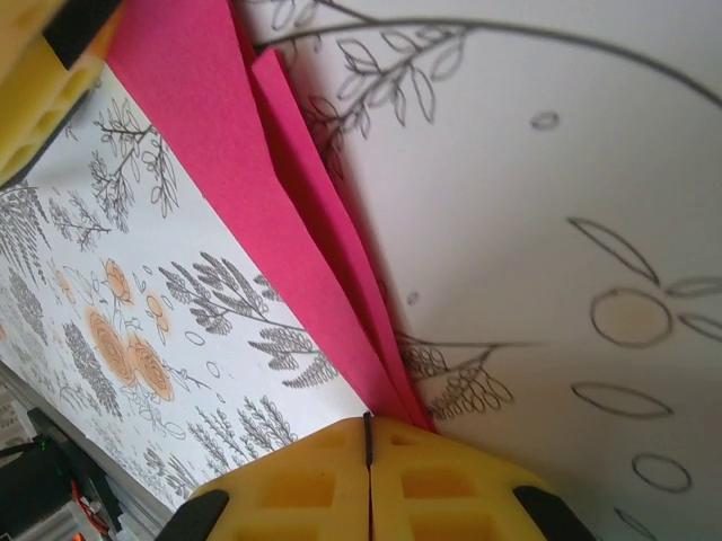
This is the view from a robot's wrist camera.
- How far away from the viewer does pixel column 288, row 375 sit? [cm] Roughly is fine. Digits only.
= 11
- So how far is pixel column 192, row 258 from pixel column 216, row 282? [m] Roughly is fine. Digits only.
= 0.01
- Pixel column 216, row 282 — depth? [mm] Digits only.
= 114
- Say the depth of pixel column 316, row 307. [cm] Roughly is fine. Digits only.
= 9
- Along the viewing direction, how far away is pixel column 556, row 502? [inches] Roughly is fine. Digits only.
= 2
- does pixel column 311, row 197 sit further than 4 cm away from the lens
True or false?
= true
